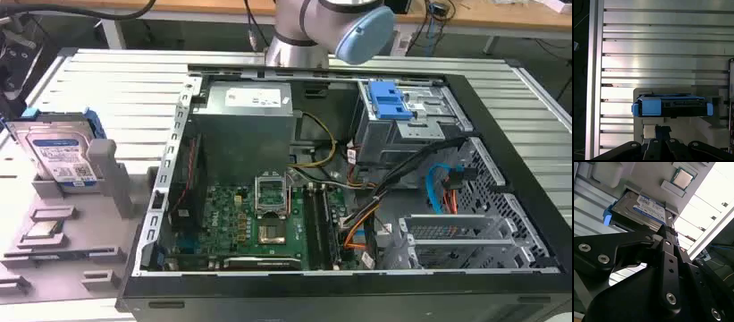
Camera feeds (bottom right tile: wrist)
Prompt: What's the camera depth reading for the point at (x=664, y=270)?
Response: 0.081 m.

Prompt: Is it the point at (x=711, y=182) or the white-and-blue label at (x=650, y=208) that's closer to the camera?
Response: The white-and-blue label at (x=650, y=208).

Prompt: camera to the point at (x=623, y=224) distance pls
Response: 0.181 m.

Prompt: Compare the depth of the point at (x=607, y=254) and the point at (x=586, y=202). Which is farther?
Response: The point at (x=586, y=202).

